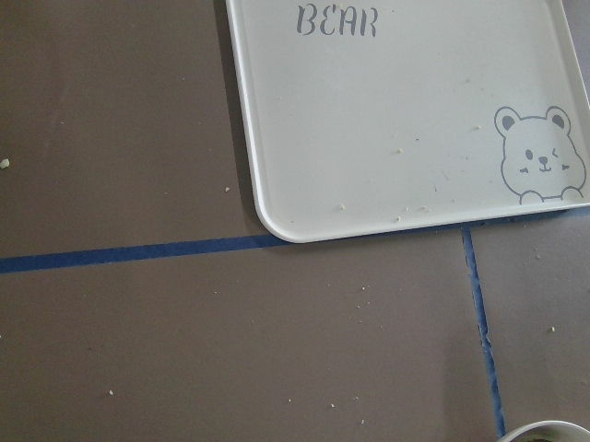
Query: What's the distance between point 335,58 and point 566,412 (cm)? Roughly is fine.
Result: 39
Query: Which is nearer to us in this shot, point 566,412 or point 546,57?
Result: point 566,412
Query: As seen in the photo, which lies farther from the camera: point 521,175 or point 200,355?
Result: point 521,175
Query: Between point 48,110 and point 546,57, how far is it (cm)? Roughly is fine.
Result: 49
Query: Order point 48,110 and point 335,58 by distance to the camera: which is closest?
Result: point 48,110
